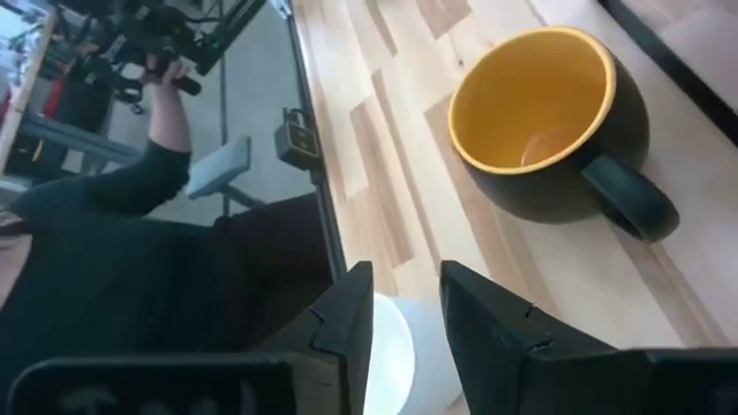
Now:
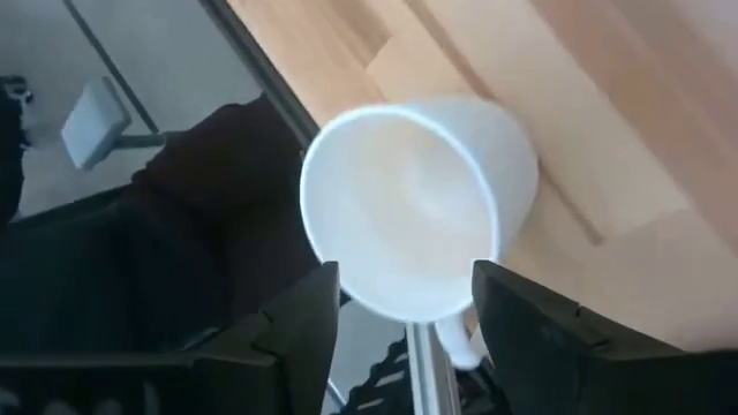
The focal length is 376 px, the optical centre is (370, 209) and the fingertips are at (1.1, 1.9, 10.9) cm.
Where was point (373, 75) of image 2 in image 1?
[395, 276]
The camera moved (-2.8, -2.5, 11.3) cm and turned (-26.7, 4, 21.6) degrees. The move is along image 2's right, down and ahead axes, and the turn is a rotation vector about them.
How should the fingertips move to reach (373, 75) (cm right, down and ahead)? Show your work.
In image 1: (395, 276)
Lens distortion: small
Corrected for the turn = (395, 276) rotated by (26.7, -4, -21.6) degrees = (359, 92)
Disparity in y = 92 - 75 = 17 px
Pixels from centre = 92 - 209 = -117 px
Depth = (focal length * move down - pixels from centre * move ahead) / disparity = (376 * (-2.5) - (-117) * 11.3) / 17 = (-940 - (-1322.1)) / 17 = 382.1 / 17 = 22.5 cm
Right of the camera = (x - centre x) * depth / focal length = (373 - 370) * 22.5 / 376 = 0.2 cm
Down from the camera = (y - centre y) * depth / focal length = (75 - 209) * 22.5 / 376 = -8.0 cm
Offset = (right, down, depth) - fingertips = (0.2, -8.0, 22.5) - (1.1, 1.9, 10.9) = (-0.9, -9.9, 11.6) cm
Between the fingers? no
